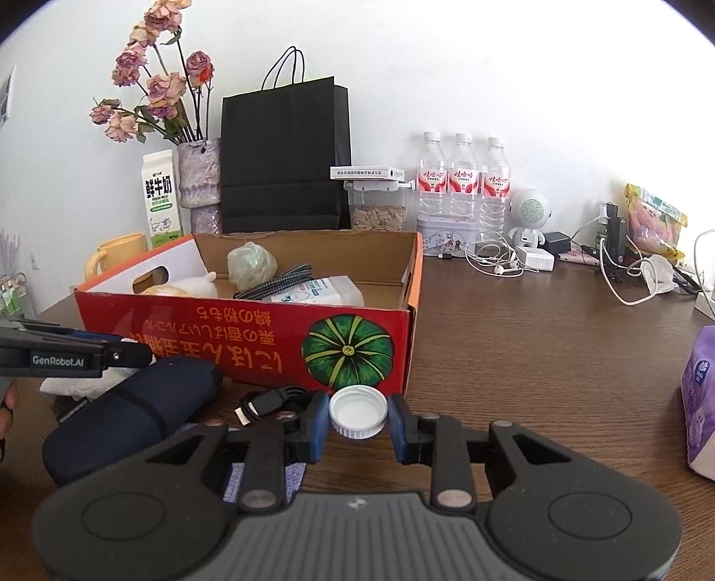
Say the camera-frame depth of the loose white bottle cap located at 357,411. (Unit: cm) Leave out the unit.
12.8
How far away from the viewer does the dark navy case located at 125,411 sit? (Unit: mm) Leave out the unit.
150
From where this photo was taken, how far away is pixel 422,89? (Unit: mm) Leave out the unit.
545
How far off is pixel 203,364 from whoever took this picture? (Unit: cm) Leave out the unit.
21.3
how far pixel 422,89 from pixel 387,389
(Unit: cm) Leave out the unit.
62.2
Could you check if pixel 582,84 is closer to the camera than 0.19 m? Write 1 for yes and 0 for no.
0
